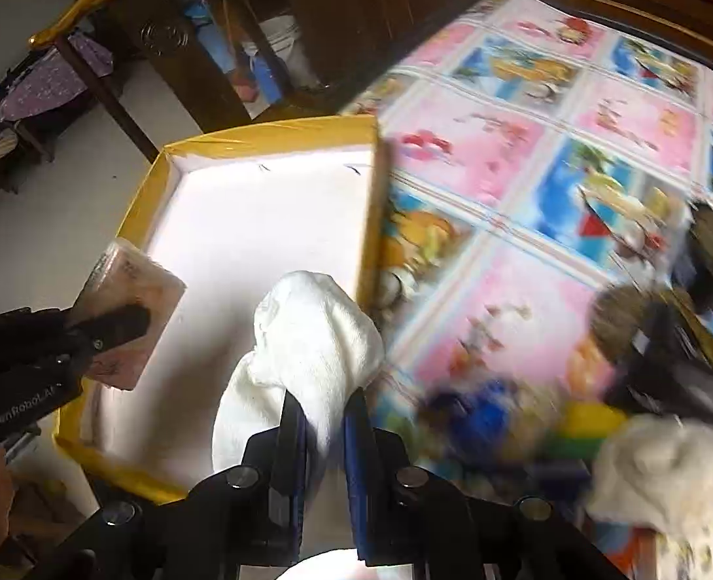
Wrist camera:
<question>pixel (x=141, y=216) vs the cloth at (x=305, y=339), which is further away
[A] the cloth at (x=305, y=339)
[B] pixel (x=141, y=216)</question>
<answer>B</answer>
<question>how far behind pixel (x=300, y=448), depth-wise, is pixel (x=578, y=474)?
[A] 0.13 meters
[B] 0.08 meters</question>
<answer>B</answer>
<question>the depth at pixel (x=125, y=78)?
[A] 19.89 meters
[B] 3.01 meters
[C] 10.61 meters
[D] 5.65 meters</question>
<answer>B</answer>
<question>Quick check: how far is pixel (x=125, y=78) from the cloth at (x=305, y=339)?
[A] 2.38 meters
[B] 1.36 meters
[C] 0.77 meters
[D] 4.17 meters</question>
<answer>D</answer>
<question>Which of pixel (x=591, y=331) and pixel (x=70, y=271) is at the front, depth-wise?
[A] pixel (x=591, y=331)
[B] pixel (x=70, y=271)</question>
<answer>A</answer>
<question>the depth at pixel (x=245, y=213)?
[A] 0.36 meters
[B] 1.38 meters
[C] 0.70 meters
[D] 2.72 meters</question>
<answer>A</answer>
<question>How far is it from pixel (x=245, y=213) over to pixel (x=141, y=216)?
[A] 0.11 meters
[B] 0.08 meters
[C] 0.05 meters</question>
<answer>A</answer>
